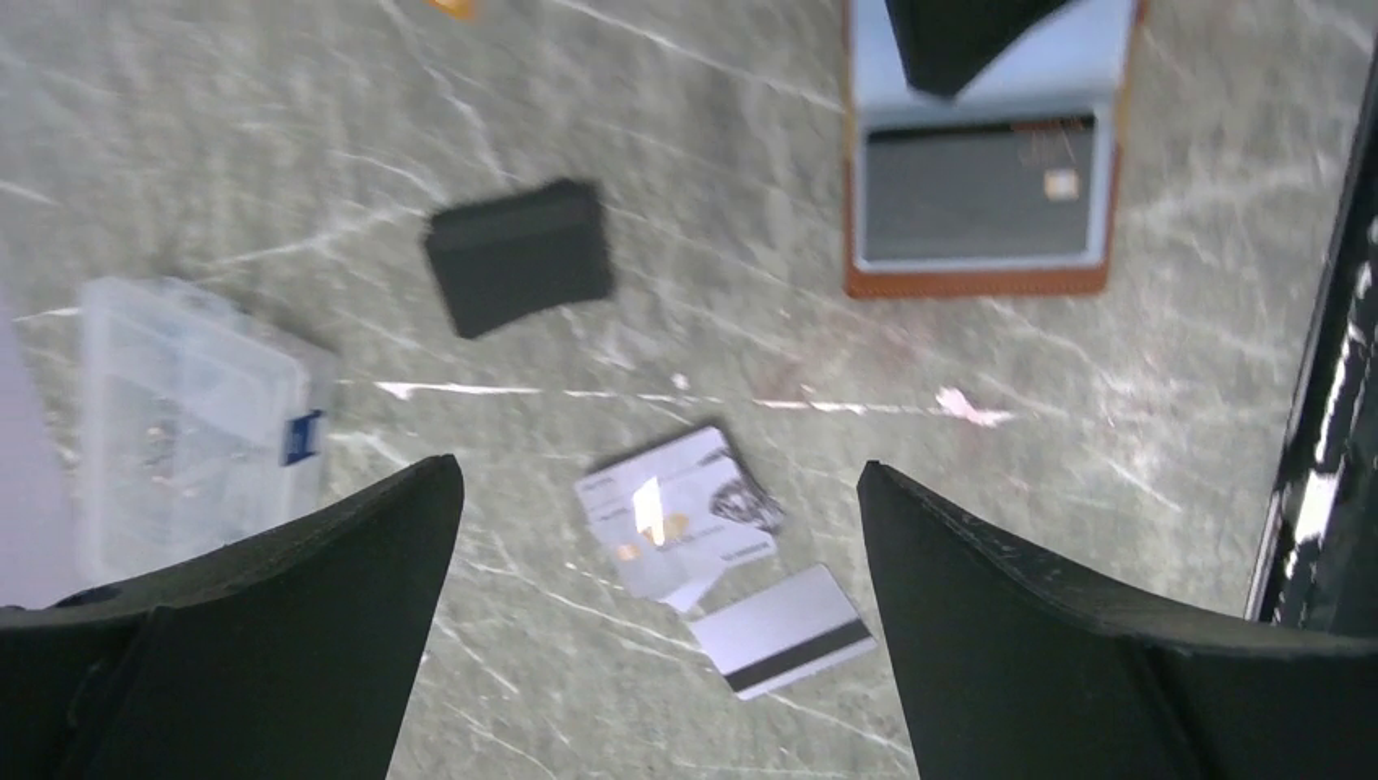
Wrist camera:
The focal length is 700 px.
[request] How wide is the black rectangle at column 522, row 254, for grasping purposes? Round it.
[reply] 0.06 metres
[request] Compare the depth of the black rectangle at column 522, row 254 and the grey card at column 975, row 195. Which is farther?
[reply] the black rectangle
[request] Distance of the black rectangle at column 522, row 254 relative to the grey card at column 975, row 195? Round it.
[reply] 0.20 metres
